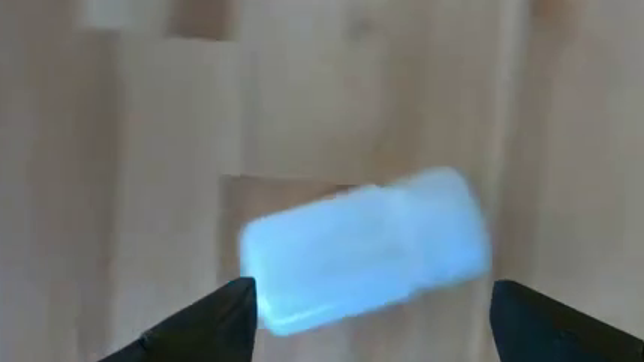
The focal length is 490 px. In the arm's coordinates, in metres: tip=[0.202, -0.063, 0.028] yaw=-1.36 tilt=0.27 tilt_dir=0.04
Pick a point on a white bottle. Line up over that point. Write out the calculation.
White bottle: at (344, 254)
Where the gripper would land: (368, 274)
Error right in the image: about -0.007 m
Error up in the image: about 0.006 m
Image right, in the arm's axes = (cos(yaw), sin(yaw)) = (cos(-1.36), sin(-1.36)) = (0.209, -0.978)
Image up, in the arm's axes = (-sin(yaw), cos(yaw)) = (0.978, 0.209)
Move = error right * image right + error up * image up = -0.007 * (0.209, -0.978) + 0.006 * (0.978, 0.209) = (0.004, 0.008) m
Goal = tip + move = (0.202, -0.063) + (0.004, 0.008) = (0.206, -0.055) m
Length of the move = sqrt(0.004^2 + 0.008^2) = 0.009 m
Already lined up (within 0.02 m)? 0.009 < 0.02, so yes
